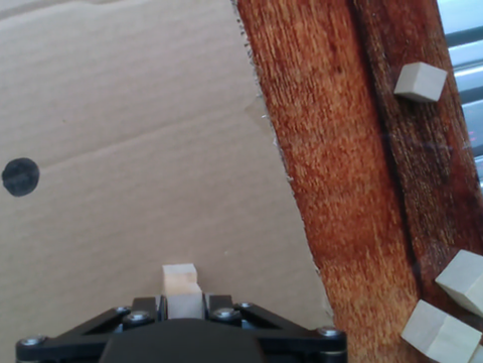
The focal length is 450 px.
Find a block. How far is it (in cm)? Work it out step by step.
Pixel: (421, 81)
Edge pixels: (415, 99), (427, 64)
Size in the image = sqrt((427 - 415)^2 + (99 - 64)^2) = 37 px
True size ≈ 2.2 cm
Depth = focal length * true size / size in the image = 450 * 2.2 / 37 = 26.8 cm
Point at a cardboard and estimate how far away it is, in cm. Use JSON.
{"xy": [101, 89], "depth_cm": 27.3}
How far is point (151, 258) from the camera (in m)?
0.29
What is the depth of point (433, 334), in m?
0.30
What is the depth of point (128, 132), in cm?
27.8
